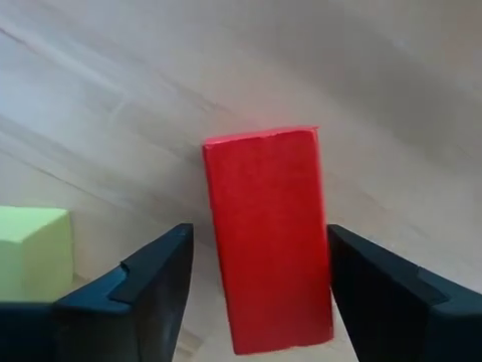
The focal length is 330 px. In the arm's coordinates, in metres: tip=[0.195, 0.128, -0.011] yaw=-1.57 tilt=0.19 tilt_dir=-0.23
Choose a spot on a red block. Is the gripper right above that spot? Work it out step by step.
Red block: at (267, 252)
Going straight down, the gripper lands at: (264, 240)
Gap right in the image ~ -0.002 m
Gap up in the image ~ 0.005 m, after correcting for the viewing angle (in raw pixels, the point is below the landing spot)
Image right, in the arm's axes = (cos(yaw), sin(yaw)) = (cos(-1.57), sin(-1.57)) = (0.001, -1.000)
Image up, in the arm's axes = (-sin(yaw), cos(yaw)) = (1.000, 0.001)
Move = gap right * image right + gap up * image up = -0.002 * (0.001, -1.000) + 0.005 * (1.000, 0.001) = (0.005, 0.002) m
Target = tip + move = (0.195, 0.128) + (0.005, 0.002) = (0.200, 0.130) m
Distance to move = sqrt(0.005**2 + 0.002**2) = 0.005 m
Lined up (within 0.02 m)? 0.005 < 0.02, so yes
